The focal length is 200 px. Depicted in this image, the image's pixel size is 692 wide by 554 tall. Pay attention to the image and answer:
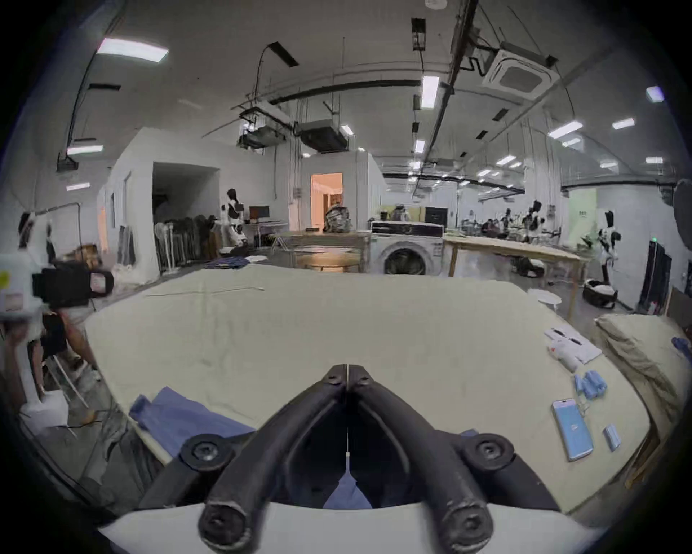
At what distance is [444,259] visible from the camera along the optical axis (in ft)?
5.219

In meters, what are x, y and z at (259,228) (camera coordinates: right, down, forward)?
(-2.515, -1.402, 5.528)

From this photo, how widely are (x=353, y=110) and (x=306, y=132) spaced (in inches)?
119.44

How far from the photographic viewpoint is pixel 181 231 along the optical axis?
3.596m

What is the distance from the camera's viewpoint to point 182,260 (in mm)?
3956

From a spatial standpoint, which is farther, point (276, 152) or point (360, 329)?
point (276, 152)

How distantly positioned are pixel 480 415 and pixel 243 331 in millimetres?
634

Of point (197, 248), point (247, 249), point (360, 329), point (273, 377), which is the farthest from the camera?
point (197, 248)

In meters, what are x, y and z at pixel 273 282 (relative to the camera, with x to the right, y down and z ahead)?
(-0.361, 0.029, 0.977)

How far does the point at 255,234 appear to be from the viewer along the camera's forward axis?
5.584m

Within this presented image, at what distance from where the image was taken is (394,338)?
54.6 centimetres

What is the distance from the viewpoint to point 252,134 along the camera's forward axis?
4.568m

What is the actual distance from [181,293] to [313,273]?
72.6 centimetres

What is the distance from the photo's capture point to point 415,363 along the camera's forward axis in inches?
17.36

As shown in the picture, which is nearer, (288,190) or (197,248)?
(197,248)

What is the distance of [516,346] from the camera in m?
0.437

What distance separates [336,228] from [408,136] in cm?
798.6

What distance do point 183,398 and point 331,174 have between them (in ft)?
23.350

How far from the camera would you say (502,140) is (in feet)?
16.732

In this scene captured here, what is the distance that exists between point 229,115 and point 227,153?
199.7 centimetres

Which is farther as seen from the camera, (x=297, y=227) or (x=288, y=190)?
(x=297, y=227)

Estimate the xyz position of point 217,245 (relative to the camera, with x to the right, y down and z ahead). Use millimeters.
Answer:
(-3255, -791, 4501)

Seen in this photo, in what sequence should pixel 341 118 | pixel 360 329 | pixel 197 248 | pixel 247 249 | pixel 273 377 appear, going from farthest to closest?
1. pixel 341 118
2. pixel 197 248
3. pixel 247 249
4. pixel 360 329
5. pixel 273 377
